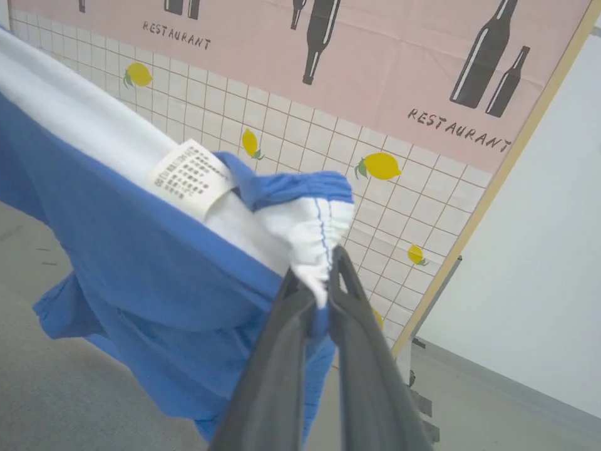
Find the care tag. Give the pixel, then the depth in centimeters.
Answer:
(190, 177), 12.0 centimeters

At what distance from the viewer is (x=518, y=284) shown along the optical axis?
0.709 metres

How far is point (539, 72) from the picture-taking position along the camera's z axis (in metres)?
0.443

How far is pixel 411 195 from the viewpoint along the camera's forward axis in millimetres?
581

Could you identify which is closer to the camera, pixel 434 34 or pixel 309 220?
pixel 309 220

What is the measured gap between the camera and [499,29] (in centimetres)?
44.3

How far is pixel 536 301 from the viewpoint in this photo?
0.706 meters

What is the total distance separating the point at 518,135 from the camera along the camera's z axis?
1.585 feet

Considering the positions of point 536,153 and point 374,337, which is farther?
point 536,153

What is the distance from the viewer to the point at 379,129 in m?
0.563

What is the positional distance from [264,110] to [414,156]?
312 millimetres

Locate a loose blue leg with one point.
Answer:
(99, 306)

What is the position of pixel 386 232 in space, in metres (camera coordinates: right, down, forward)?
(0.177, 0.014, 0.627)

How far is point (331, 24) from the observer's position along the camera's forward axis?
0.530 metres

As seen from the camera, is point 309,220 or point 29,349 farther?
point 29,349

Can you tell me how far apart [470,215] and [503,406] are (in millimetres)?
651

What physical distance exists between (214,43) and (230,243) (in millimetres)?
650

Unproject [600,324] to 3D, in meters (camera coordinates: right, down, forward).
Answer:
(0.689, 0.229, 0.668)

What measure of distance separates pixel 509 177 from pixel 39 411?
81.6 centimetres
